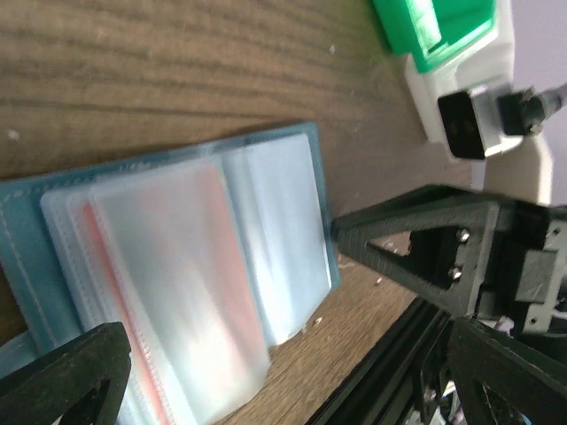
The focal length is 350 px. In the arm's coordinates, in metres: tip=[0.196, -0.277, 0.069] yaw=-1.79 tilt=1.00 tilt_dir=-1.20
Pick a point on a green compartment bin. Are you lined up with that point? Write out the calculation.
Green compartment bin: at (434, 30)
Where the gripper would land, going straight down: (186, 318)
Gap right in the image ≈ 0.211 m
Gap up in the image ≈ 0.194 m
Image right, in the arm's axes = (cos(yaw), sin(yaw)) = (cos(-1.79), sin(-1.79)) = (-0.217, -0.976)
Image up, in the arm's axes = (-sin(yaw), cos(yaw)) = (0.976, -0.217)
Move = gap right × image right + gap up × image up = 0.211 × (-0.217, -0.976) + 0.194 × (0.976, -0.217) = (0.144, -0.248) m
Goal = tip + move = (0.196, -0.277) + (0.144, -0.248) = (0.340, -0.525) m
Distance to move = √(0.144² + (-0.248)²) = 0.287 m
Lined up (within 0.02 m)? 0.287 ≥ 0.02, so no
